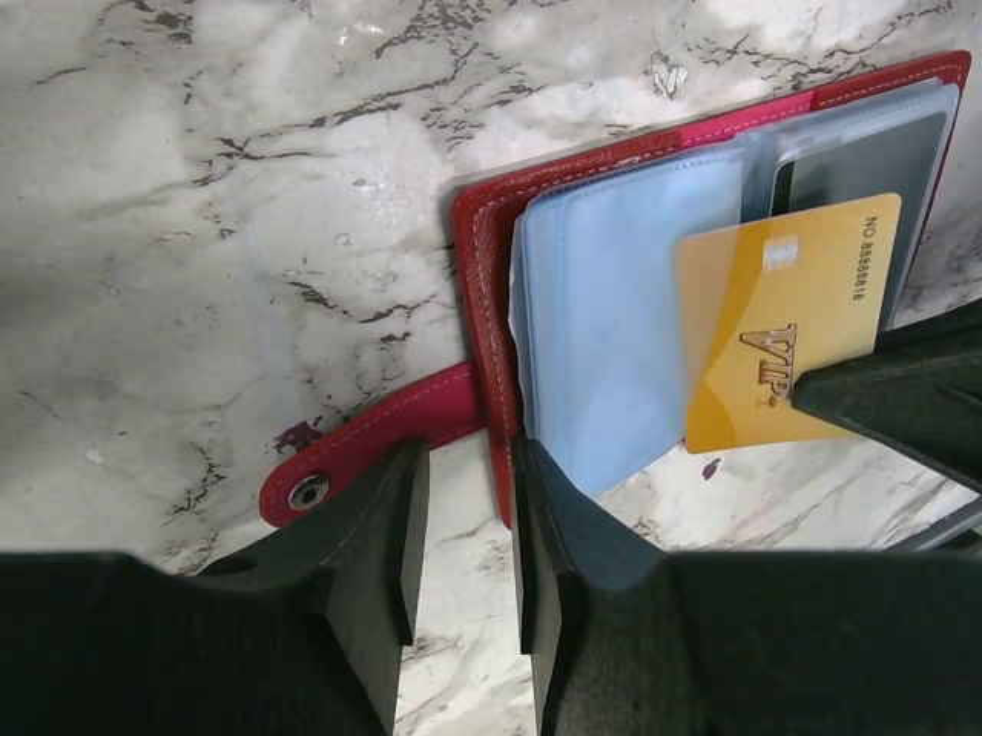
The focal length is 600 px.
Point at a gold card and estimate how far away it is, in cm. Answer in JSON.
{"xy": [778, 292], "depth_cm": 16.0}
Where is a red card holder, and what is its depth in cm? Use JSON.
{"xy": [441, 410], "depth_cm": 14.8}
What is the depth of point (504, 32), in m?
0.11
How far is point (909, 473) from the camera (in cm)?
31.5
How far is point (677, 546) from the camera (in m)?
0.24
